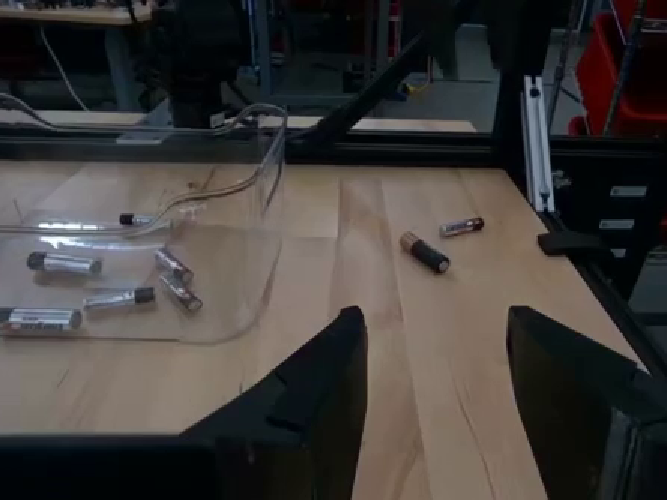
farther target (point (80, 311), point (33, 11)): Point (33, 11)
depth of point (38, 69): 307.6 cm
distance from point (33, 11) to point (227, 75): 221.0 cm
camera range to point (167, 179): 53.0 cm
